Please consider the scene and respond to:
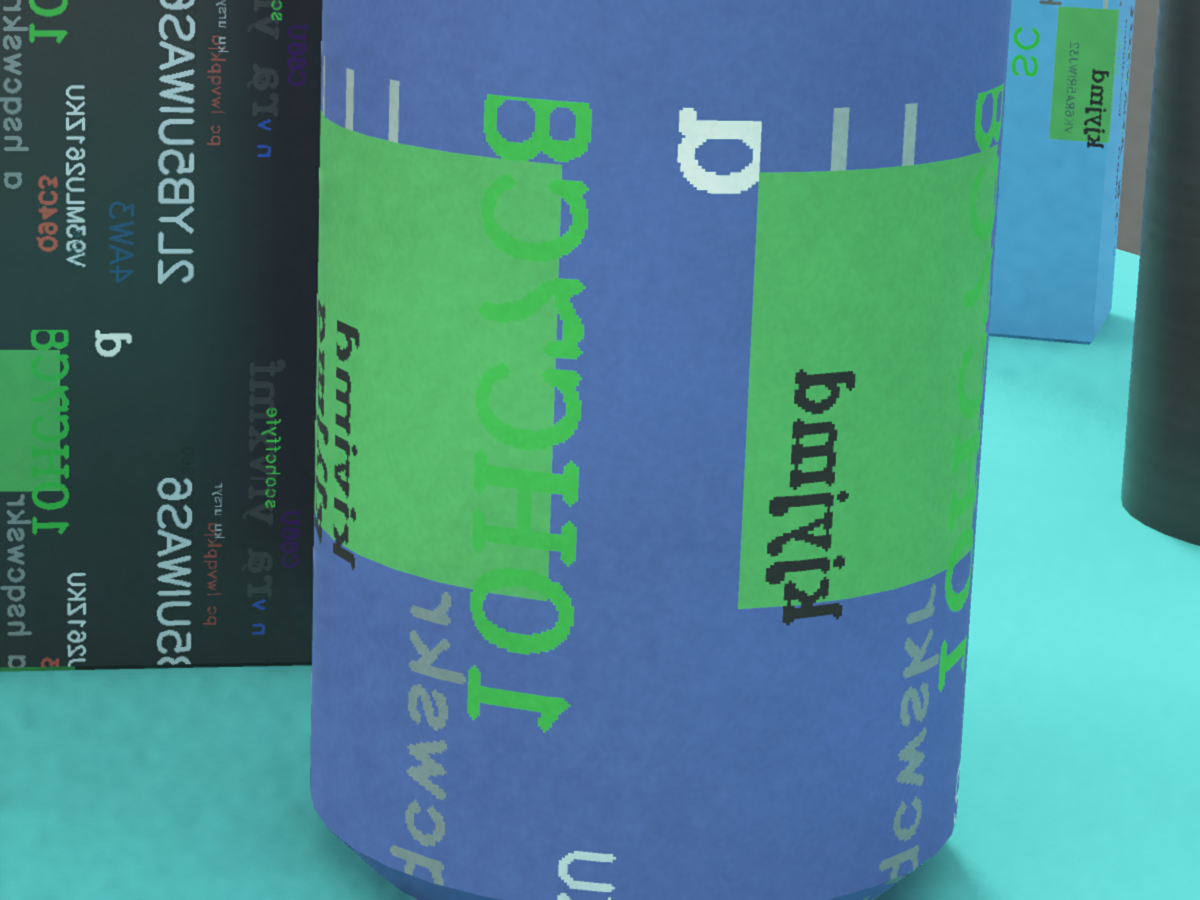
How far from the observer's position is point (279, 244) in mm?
414

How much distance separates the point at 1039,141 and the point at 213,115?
0.898ft

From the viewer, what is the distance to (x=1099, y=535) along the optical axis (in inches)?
20.04

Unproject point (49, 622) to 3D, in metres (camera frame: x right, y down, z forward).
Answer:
(-0.072, 0.023, 0.421)

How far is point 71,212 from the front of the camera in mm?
408

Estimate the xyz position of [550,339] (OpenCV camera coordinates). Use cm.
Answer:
(-0.5, -1.1, 32.0)

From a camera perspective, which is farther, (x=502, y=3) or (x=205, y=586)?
(x=205, y=586)

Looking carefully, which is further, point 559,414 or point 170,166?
point 170,166

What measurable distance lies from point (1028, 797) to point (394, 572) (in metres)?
0.096

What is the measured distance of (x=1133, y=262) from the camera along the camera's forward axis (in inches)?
29.34

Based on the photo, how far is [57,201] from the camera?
40.8cm

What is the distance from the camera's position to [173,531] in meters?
0.421

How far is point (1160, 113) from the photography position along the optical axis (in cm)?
50.7

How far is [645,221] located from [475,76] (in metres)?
0.022

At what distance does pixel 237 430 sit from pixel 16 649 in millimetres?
41

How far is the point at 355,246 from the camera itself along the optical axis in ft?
1.098

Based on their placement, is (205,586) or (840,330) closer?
(840,330)

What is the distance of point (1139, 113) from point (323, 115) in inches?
69.02

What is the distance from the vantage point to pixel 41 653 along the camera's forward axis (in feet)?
1.383

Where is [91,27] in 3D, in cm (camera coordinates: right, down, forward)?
(-6.4, -5.3, 40.3)

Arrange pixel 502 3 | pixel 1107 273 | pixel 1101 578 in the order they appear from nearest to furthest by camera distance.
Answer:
pixel 502 3, pixel 1101 578, pixel 1107 273

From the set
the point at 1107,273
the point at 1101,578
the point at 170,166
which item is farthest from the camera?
the point at 1107,273
